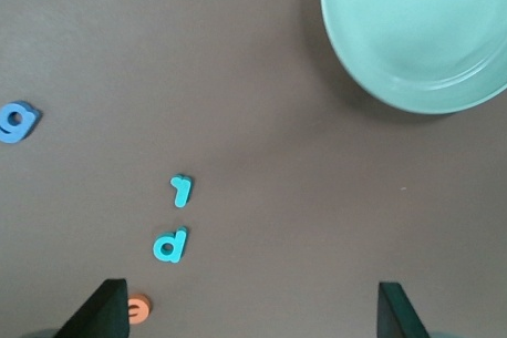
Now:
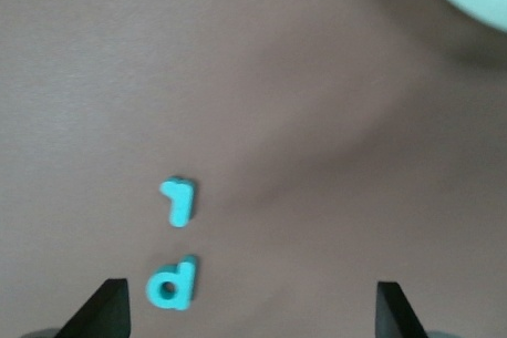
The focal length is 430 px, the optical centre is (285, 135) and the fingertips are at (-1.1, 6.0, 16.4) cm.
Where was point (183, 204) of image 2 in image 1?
[183, 193]
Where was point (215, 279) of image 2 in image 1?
[199, 243]
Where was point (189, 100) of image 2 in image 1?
[194, 124]
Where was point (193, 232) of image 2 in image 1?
[188, 211]
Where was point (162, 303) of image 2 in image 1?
[162, 257]
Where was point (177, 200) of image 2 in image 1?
[180, 189]
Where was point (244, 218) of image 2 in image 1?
[222, 204]
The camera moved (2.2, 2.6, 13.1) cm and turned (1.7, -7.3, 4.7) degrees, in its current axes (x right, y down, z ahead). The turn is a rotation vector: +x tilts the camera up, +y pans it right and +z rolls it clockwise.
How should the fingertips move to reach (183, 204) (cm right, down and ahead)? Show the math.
In image 1: (183, 193)
Lens distortion: small
With the camera's turn undone = (183, 193) rotated by (-1.7, 7.3, -4.7) degrees = (245, 211)
Disparity in x = 245 - 183 = 62 px
Pixels from centre = 245 - 285 = -40 px
Depth = (focal length * move right - pixels from centre * move ahead) / disparity = (430 * 2.2 - (-40) * 13.1) / 62 = (946 - (-524)) / 62 = 1470 / 62 = 23.7 cm
Right of the camera = (x - centre x) * depth / focal length = (183 - 285) * 23.7 / 430 = -5.6 cm
Down from the camera = (y - centre y) * depth / focal length = (204 - 135) * 23.7 / 430 = 3.8 cm
From the fingertips = (right, down, depth) - fingertips = (-5.6, 3.8, 23.7) - (-1.1, 6.0, 16.4) = (-4.5, -2.2, 7.3) cm
Between the fingers? no
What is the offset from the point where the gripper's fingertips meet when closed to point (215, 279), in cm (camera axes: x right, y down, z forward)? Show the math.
In image 1: (199, 243)
Lens distortion: small
With the camera's turn undone = (199, 243) rotated by (-1.7, 7.3, -4.7) degrees = (264, 259)
Disparity in x = 264 - 215 = 49 px
Pixels from centre = 264 - 285 = -21 px
Depth = (focal length * move right - pixels from centre * move ahead) / disparity = (430 * 2.2 - (-21) * 13.1) / 49 = (946 - (-275.1)) / 49 = 1221.1 / 49 = 24.9 cm
Right of the camera = (x - centre x) * depth / focal length = (215 - 285) * 24.9 / 430 = -4.1 cm
Down from the camera = (y - centre y) * depth / focal length = (279 - 135) * 24.9 / 430 = 8.3 cm
From the fingertips = (right, down, depth) - fingertips = (-4.1, 8.3, 24.9) - (-1.1, 6.0, 16.4) = (-3.0, 2.3, 8.5) cm
Between the fingers? no
